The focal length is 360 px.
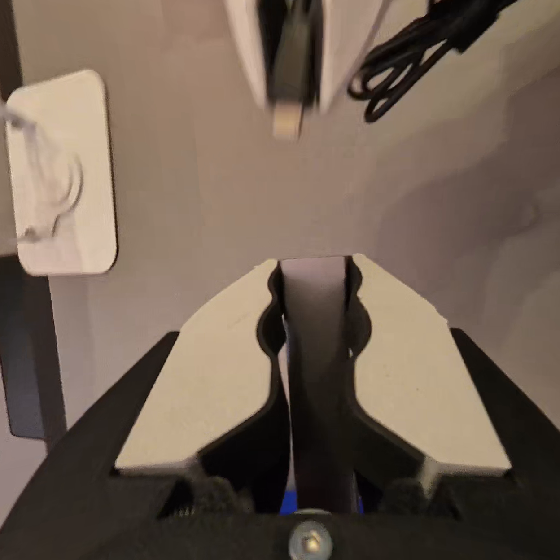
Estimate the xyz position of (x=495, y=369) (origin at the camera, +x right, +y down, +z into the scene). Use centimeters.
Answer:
(4.9, 2.0, 7.6)

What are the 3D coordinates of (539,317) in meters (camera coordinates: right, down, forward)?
(0.198, 0.029, 0.255)

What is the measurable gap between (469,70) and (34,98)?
1.591 feet

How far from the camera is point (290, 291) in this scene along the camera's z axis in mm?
115

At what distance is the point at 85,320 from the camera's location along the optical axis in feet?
1.54

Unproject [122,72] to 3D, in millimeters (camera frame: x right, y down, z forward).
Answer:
(-166, -223, 420)

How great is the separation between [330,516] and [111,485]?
0.120 feet

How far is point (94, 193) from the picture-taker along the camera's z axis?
443mm

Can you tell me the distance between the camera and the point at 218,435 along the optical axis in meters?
0.07

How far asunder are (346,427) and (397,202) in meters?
0.26

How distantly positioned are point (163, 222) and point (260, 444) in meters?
0.37

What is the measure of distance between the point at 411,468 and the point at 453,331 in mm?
40

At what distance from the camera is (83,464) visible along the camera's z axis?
65mm

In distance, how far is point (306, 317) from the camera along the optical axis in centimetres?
11.4

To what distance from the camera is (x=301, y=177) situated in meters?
0.34

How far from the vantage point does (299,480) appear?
115 millimetres

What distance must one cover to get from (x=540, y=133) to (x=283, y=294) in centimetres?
25.7

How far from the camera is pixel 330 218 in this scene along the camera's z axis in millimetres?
324
